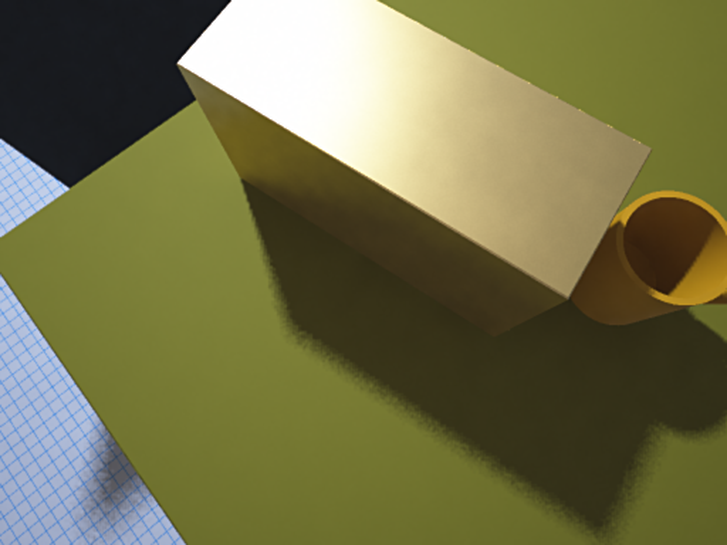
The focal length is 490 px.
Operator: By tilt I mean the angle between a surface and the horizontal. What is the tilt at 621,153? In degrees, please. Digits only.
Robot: 0
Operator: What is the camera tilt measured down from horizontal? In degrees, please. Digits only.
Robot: 75
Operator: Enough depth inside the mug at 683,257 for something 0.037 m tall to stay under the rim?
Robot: yes
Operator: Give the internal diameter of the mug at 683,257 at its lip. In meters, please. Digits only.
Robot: 0.062
